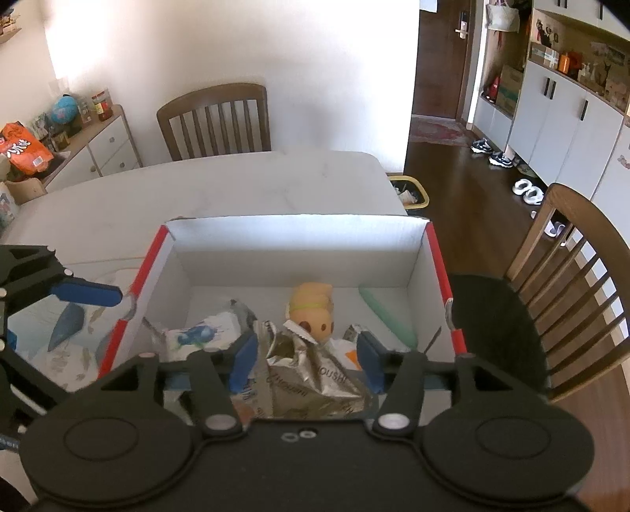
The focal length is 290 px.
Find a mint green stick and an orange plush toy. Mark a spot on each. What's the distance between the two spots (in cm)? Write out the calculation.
Mint green stick: at (388, 315), depth ≈ 32.7 cm
Orange plush toy: at (311, 311), depth ≈ 27.7 cm
Offset across the image ≈ 9.0 cm
Depth offset = 32.7 − 27.7 = 5.0 cm
Distance = √(offset across the image² + depth offset²) = √(9.0² + 5.0²) = 10.3 cm
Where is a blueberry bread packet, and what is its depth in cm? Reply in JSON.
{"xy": [205, 339], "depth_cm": 22.7}
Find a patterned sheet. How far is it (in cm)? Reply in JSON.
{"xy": [67, 347], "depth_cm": 31.0}
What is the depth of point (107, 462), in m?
0.035
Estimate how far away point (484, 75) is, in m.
1.939
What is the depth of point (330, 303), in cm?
30.2
